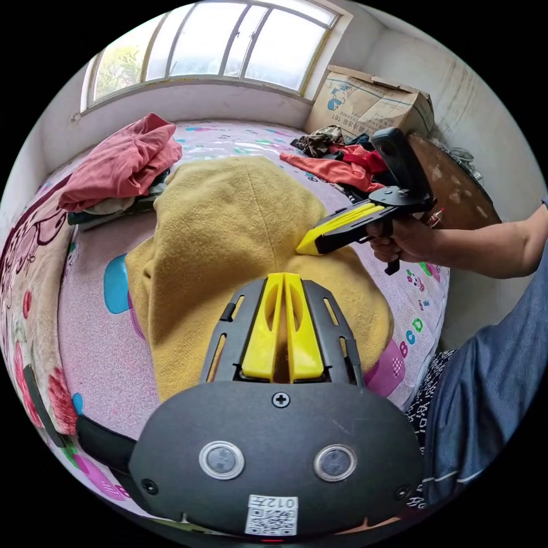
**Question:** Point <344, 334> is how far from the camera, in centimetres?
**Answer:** 7.7 centimetres

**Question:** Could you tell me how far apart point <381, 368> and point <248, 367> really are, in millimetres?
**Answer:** 328 millimetres

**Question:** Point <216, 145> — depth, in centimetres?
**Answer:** 61.4 centimetres

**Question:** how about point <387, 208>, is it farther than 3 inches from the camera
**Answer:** Yes

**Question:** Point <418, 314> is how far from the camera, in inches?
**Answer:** 14.4 inches

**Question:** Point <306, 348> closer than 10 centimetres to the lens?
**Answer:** Yes

